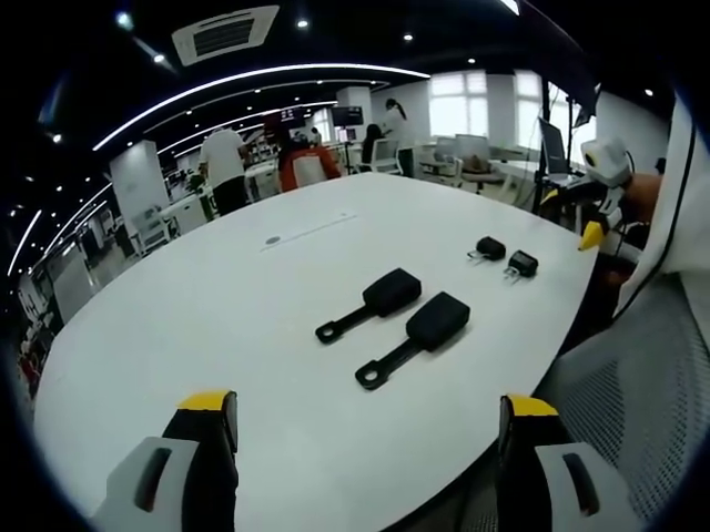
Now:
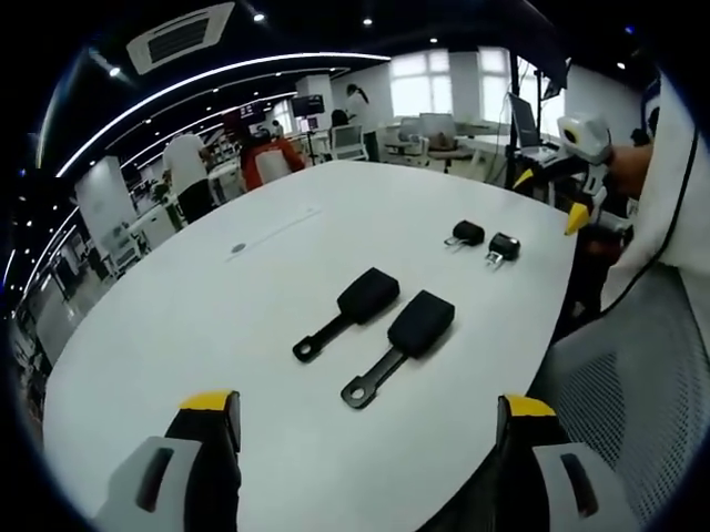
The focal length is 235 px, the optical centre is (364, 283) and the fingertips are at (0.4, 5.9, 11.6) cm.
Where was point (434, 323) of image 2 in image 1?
[449, 321]
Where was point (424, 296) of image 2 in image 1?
[442, 297]
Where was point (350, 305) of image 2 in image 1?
[374, 298]
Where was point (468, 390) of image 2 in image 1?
[475, 384]
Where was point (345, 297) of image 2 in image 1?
[370, 291]
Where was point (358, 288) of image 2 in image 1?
[383, 285]
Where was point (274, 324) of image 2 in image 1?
[300, 309]
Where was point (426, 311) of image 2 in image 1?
[443, 310]
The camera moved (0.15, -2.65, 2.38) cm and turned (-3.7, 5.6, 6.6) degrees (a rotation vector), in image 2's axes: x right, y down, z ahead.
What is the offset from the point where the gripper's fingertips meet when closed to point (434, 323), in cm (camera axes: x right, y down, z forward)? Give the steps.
Same point in image 1: (449, 321)
Lens distortion: small
Without the rotation = (449, 321) rotated by (3.7, -5.6, -6.6) degrees = (426, 296)
Disparity in y = 296 - 323 = -27 px
Pixels from centre = 296 - 283 = 13 px
Depth = (focal length × move down - pixels from centre × move ahead) / disparity = (235 × (-2.65) - 13 × 2.38) / (-27) = (-622.75 - 30.94) / (-27) = -653.69 / (-27) = 24.2 cm
Right of the camera ≈ 7.5 cm
Down from the camera ≈ 4.2 cm
From the fingertips = (right, down, depth) - fingertips = (7.5, 4.2, 24.2) - (0.4, 5.9, 11.6) = (7.1, -1.7, 12.6) cm
Between the fingers? no
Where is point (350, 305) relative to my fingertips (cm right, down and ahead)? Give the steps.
Same point in image 1: (374, 298)
Lens distortion: small
Without the rotation = (374, 298) rotated by (3.7, -5.6, -6.6) degrees = (352, 283)
Disparity in y = 283 - 305 = -22 px
Pixels from centre = 283 - 283 = 0 px
Depth = (focal length × move down - pixels from centre × move ahead) / disparity = (235 × (-2.65) - 0 × 2.38) / (-22) = (-622.75 - 0) / (-22) = -622.75 / (-22) = 28.3 cm
Right of the camera = (x - centre x) × depth / focal length = (350 - 364) × 28.3 / 235 = -1.7 cm
Down from the camera = (y - centre y) × depth / focal length = (305 - 283) × 28.3 / 235 = 2.6 cm
From the fingertips = (right, down, depth) - fingertips = (-1.7, 2.6, 28.3) - (0.4, 5.9, 11.6) = (-2.1, -3.3, 16.7) cm
Between the fingers? no
